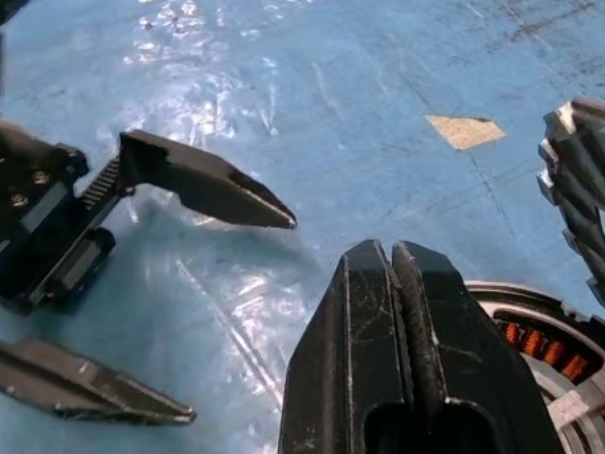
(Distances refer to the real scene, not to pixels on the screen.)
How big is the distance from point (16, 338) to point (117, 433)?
0.063 meters

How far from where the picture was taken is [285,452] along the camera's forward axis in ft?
0.203

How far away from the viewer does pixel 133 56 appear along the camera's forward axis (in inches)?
12.65

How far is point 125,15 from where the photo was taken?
0.354 metres

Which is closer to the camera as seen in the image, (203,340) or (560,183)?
(560,183)

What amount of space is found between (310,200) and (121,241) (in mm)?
84

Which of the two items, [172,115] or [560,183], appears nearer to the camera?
[560,183]

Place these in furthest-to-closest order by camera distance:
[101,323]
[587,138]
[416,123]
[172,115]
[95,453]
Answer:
[172,115] → [416,123] → [101,323] → [95,453] → [587,138]

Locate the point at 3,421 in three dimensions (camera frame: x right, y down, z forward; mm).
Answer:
(-105, 69, 190)

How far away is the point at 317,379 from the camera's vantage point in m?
0.068

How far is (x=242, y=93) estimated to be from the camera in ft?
0.915

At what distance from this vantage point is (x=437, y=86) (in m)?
0.255

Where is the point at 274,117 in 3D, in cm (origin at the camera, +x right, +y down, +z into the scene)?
(-1.4, -5.6, 26.3)

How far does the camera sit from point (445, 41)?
0.907 ft

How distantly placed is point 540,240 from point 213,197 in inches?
4.98

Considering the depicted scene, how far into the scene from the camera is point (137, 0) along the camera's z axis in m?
0.364

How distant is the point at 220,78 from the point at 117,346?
0.158m

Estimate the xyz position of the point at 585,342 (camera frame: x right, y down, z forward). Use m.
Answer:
(0.077, 0.031, 0.139)

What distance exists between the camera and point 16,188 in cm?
17.0

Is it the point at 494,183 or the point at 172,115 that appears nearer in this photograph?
the point at 494,183

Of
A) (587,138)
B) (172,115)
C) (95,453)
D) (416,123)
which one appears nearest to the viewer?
(587,138)

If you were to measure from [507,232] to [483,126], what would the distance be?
0.060 metres

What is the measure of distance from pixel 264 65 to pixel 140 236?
12.2cm
